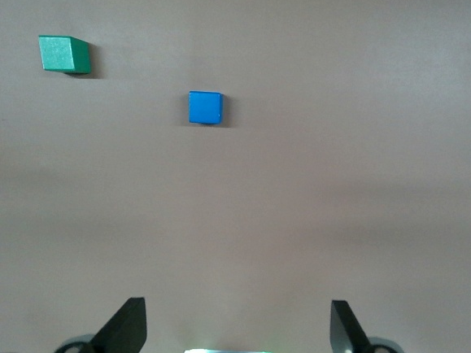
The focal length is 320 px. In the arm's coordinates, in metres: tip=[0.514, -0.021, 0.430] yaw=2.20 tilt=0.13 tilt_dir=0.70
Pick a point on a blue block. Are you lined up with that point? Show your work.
Blue block: at (205, 103)
Where the gripper would land: (251, 166)
Offset right in the image ≈ -0.071 m
Offset up in the image ≈ 0.113 m
Image right, in the arm's axes = (cos(yaw), sin(yaw)) = (cos(2.20), sin(2.20)) = (-0.589, 0.808)
Image up, in the arm's axes = (-sin(yaw), cos(yaw)) = (-0.808, -0.589)
Move = offset right · image right + offset up · image up = -0.071 · (-0.589, 0.808) + 0.113 · (-0.808, -0.589) = (-0.049, -0.124) m
New position = tip + move = (0.514, -0.021) + (-0.049, -0.124) = (0.465, -0.145) m
Length of the move = √((-0.049)² + (-0.124)²) = 0.133 m
Lined up (within 0.02 m)? 0.133 ≥ 0.02, so no
